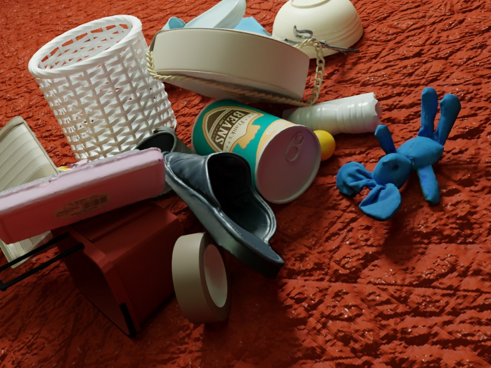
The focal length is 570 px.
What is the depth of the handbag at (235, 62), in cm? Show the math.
Opposite edges: (147, 55), (323, 73)
Physical span parallel to the image plane: about 25.6 cm
Span in pixels = sqrt((323 - 147)^2 + (73 - 55)^2) = 177 px
Distance from the camera = focal length * physical span / span in pixels = 570 * 25.6 / 177 = 82.4 cm
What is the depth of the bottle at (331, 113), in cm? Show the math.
Opposite edges: (281, 117), (376, 98)
Physical span parallel to the image plane: about 12.9 cm
Span in pixels = sqrt((376 - 281)^2 + (117 - 98)^2) = 97 px
Distance from the camera = focal length * physical span / span in pixels = 570 * 12.9 / 97 = 75.8 cm
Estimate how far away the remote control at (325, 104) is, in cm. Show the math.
Opposite edges: (283, 112), (381, 109)
Physical span parallel to the image plane: about 14.0 cm
Span in pixels = sqrt((381 - 283)^2 + (112 - 109)^2) = 98 px
Distance from the camera = focal length * physical span / span in pixels = 570 * 14.0 / 98 = 81.4 cm
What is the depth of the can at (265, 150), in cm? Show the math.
Opposite edges: (203, 108), (312, 182)
Physical span parallel to the image plane: about 17.1 cm
Span in pixels = sqrt((312 - 203)^2 + (182 - 108)^2) = 132 px
Distance from the camera = focal length * physical span / span in pixels = 570 * 17.1 / 132 = 73.8 cm
